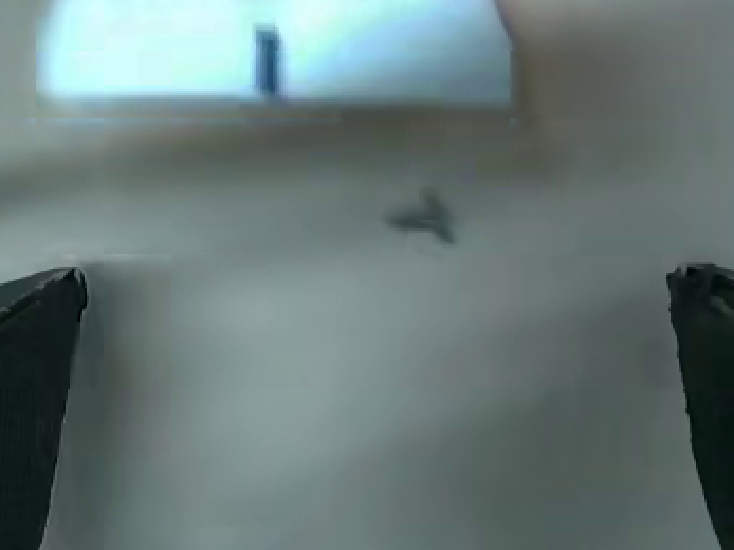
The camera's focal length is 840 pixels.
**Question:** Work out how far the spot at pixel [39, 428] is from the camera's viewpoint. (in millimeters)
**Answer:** approx. 81 millimeters

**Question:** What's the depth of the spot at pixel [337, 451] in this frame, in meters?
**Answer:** approx. 0.102 meters

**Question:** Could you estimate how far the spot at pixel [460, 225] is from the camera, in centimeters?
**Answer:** approx. 11.1 centimeters

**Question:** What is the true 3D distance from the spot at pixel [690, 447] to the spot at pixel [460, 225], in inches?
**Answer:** approx. 1.5 inches

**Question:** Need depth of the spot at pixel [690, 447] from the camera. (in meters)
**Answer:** approx. 0.100 meters

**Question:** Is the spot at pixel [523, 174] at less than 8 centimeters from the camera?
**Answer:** no

